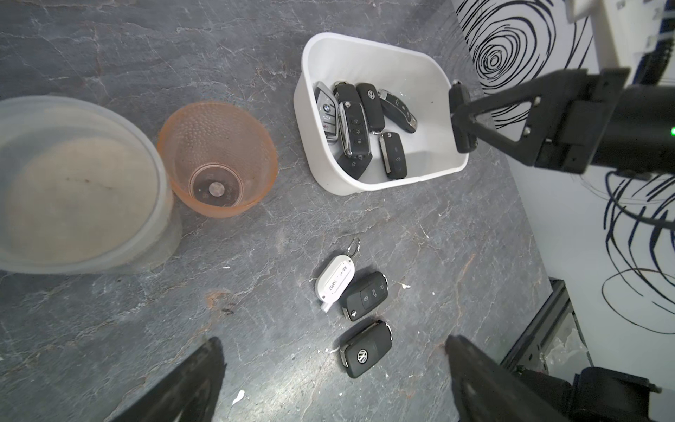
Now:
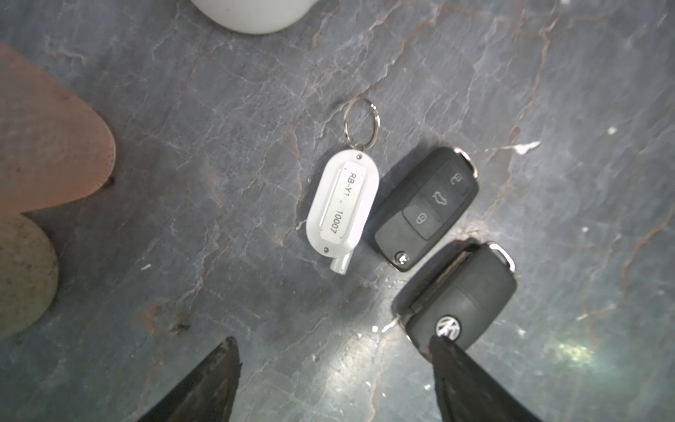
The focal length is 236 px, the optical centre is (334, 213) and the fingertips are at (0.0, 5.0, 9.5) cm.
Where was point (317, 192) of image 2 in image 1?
[328, 268]
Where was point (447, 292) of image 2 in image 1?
[367, 337]
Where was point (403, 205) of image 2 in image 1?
[361, 289]
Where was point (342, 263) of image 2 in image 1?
[327, 306]
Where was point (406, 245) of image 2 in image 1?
[357, 308]
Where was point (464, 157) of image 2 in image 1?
[385, 279]
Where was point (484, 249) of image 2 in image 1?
[384, 323]
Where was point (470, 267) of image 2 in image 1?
[378, 329]
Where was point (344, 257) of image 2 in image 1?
[329, 304]
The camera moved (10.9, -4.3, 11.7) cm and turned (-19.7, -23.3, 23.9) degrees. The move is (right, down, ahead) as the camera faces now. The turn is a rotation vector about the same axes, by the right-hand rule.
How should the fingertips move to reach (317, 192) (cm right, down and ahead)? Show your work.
Same point in image 1: (328, 268)
Lens distortion: small
With the camera's turn undone = (328, 268) rotated by (19.7, 23.3, -23.9) degrees = (433, 164)
Disparity in x = 433 - 317 = 116 px
Pixels from centre = 433 - 334 = 99 px
Depth = (focal length * move right - pixels from centre * move ahead) / disparity = (236 * 10.9 - 99 * 11.7) / 116 = (2572.4 - 1158.3) / 116 = 1414.1 / 116 = 12.2 cm
Right of the camera = (x - centre x) * depth / focal length = (317 - 334) * 12.2 / 236 = -0.9 cm
Down from the camera = (y - centre y) * depth / focal length = (192 - 213) * 12.2 / 236 = -1.1 cm
From the fingertips = (right, down, depth) - fingertips = (-0.9, -1.1, 12.2) - (0.0, 5.0, 9.5) = (-0.9, -6.1, 2.7) cm
If I closed now, would that point be between the fingertips? no
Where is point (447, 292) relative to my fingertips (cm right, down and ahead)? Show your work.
Same point in image 1: (367, 337)
Lens distortion: small, but non-square pixels can throw off triangulation
Depth ≈ 12.2 cm
Right of the camera ≈ 5.9 cm
Down from the camera ≈ 3.8 cm
From the fingertips = (right, down, depth) - fingertips = (5.9, 3.8, 12.2) - (0.0, 5.0, 9.5) = (5.9, -1.2, 2.7) cm
If I closed now, would that point be between the fingertips? no
